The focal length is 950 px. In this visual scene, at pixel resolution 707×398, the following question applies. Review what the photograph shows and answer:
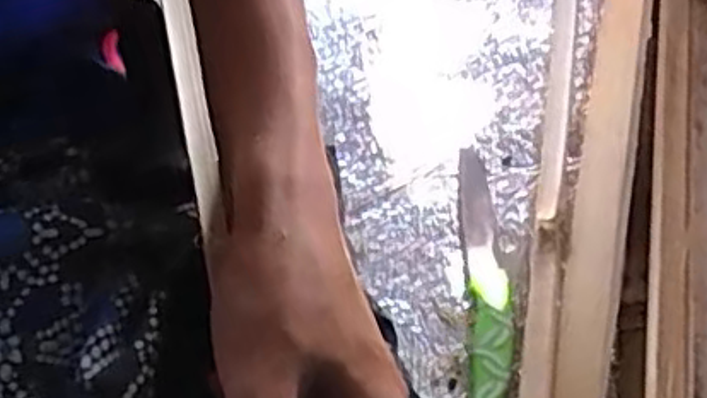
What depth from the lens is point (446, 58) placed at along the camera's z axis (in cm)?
62.2

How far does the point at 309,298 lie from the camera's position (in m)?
0.310

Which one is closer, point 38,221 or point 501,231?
point 38,221

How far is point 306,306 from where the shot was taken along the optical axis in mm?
309

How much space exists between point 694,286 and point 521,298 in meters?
0.092

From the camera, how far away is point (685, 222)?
0.543m

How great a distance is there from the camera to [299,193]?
1.056ft

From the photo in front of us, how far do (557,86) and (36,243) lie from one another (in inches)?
14.53

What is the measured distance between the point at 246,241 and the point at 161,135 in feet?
0.349

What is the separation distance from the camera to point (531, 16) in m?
0.637

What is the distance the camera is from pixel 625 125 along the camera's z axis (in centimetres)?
56.6

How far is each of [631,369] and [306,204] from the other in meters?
0.255

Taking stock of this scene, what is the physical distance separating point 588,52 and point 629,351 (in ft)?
0.680

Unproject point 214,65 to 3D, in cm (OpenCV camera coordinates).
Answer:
(-5.0, -4.8, 34.2)

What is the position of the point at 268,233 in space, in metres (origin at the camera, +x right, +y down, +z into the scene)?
(-0.028, 0.011, 0.314)

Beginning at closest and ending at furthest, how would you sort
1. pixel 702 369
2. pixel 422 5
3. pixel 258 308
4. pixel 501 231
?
pixel 258 308
pixel 702 369
pixel 501 231
pixel 422 5

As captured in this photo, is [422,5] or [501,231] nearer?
[501,231]

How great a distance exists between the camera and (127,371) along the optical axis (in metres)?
0.311

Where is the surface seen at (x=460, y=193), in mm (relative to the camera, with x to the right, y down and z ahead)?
(63, -3, 565)

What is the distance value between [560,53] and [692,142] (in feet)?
0.337

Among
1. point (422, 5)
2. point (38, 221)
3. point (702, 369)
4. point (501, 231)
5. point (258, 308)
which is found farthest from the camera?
point (422, 5)

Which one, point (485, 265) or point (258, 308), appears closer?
point (258, 308)

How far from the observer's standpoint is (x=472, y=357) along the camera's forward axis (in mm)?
510
